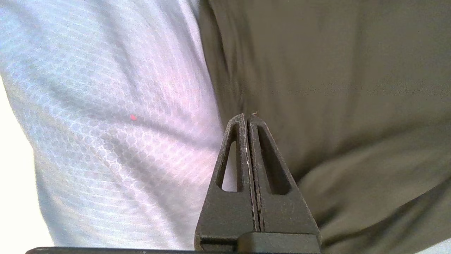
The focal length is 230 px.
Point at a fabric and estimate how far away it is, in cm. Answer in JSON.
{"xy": [104, 72], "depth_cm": 20.3}
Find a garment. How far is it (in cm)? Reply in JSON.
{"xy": [332, 66], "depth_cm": 22.2}
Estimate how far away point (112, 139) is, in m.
0.182
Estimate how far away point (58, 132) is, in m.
0.203
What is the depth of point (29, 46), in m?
0.201
